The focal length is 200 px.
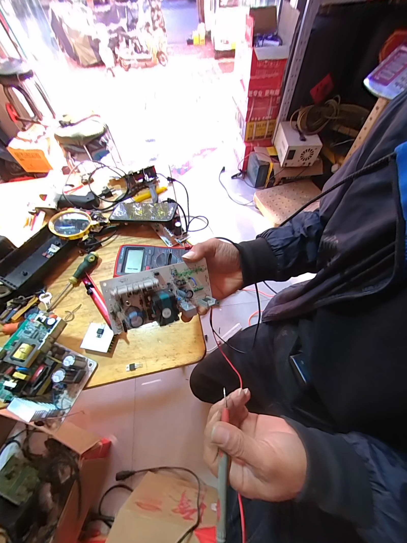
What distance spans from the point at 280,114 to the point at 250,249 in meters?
1.397

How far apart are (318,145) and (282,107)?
35.4 centimetres

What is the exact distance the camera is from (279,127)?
4.273 ft

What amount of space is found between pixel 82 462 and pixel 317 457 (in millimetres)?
679

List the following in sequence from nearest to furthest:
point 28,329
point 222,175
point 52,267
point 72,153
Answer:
point 28,329, point 52,267, point 72,153, point 222,175

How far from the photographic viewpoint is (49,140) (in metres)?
1.232

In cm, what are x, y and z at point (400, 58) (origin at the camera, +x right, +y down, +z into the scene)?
(79.0, -85.1, 79.9)

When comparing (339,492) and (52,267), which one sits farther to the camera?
(52,267)

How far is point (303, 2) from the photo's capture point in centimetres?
103.3

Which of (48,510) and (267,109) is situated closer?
(48,510)

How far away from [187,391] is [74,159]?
4.412 ft

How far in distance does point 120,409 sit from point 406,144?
107.9cm

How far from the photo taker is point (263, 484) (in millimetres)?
207

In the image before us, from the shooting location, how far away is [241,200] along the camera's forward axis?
140.3 cm

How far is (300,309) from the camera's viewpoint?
370mm

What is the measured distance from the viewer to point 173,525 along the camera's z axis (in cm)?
44.5

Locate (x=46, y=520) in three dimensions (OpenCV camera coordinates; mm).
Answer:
(-482, 763, 611)

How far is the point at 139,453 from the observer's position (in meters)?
0.730

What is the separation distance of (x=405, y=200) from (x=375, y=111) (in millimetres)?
1153

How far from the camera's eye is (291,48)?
1.072 metres

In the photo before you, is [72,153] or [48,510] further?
[72,153]

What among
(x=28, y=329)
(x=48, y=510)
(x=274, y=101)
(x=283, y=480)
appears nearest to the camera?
(x=283, y=480)

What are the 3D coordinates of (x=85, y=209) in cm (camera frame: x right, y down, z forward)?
(-32.2, -17.0, 54.7)
